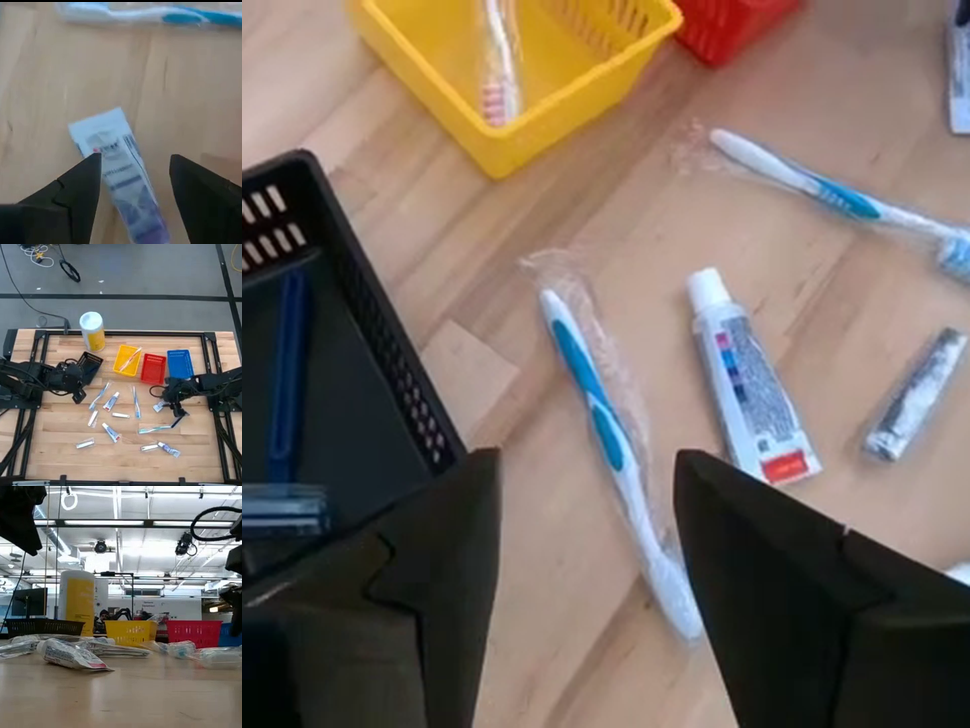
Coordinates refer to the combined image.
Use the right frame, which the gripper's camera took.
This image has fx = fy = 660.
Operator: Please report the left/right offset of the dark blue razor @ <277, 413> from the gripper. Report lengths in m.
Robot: Taken left-right from the claw, the dark blue razor @ <277, 413> is located 0.119 meters left.
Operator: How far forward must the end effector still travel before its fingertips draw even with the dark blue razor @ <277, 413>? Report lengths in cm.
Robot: Moving straight along its axis, the tool tip reaches the level of the dark blue razor @ <277, 413> after 15.8 centimeters.
